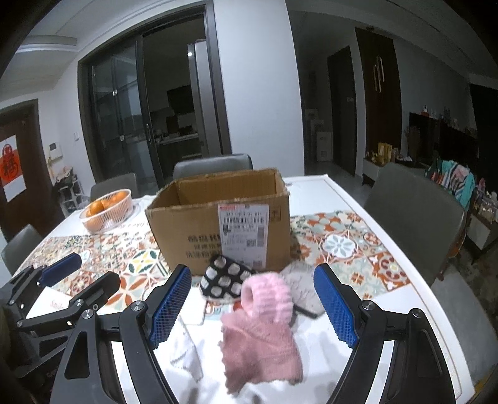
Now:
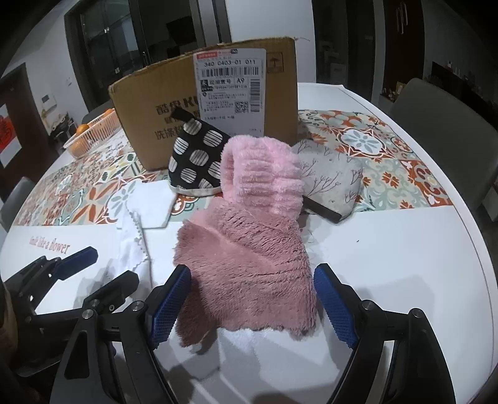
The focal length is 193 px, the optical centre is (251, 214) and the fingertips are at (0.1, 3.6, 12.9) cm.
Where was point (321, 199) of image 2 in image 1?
[305, 305]
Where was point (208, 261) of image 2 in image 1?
[241, 349]
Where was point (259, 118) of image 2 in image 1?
[263, 249]
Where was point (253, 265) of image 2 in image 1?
[266, 350]
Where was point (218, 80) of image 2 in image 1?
[235, 225]
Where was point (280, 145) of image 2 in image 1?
[279, 282]
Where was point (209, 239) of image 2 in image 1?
[239, 337]
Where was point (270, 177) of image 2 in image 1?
[274, 304]
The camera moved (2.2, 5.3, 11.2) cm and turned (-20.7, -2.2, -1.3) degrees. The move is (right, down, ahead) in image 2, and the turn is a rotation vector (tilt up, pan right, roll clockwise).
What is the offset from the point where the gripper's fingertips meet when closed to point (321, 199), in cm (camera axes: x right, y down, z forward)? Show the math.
Same point in image 1: (305, 305)
Lens distortion: too large to triangulate
Estimated depth ~ 17.2 cm
Right of the camera ~ 6.6 cm
Down from the camera ~ -1.4 cm
Offset = (right, down, depth) - fingertips = (6.6, -1.4, 17.2) - (0.1, 3.6, 12.9) = (6.5, -5.0, 4.3) cm
Between the fingers? no
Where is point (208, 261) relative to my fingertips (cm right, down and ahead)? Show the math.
Same point in image 1: (241, 349)
Lens distortion: noticeable, but triangulation still works here
Without the rotation = (241, 349) rotated by (20.7, 2.2, 1.3) degrees = (248, 263)
Parallax in x = 248 - 208 = 40 px
Pixels from centre = 248 - 251 = -3 px
Depth = (focal length * move right - pixels from centre * move ahead) / parallax = (193 * 2.2 - (-3) * 11.2) / 40 = (424.6 - (-33.6)) / 40 = 458.2 / 40 = 11.5 cm
Right of the camera ~ -2.7 cm
Down from the camera ~ 3.0 cm
Offset = (right, down, depth) - fingertips = (-2.7, 3.0, 11.5) - (0.1, 3.6, 12.9) = (-2.8, -0.6, -1.4) cm
Between the fingers? maybe
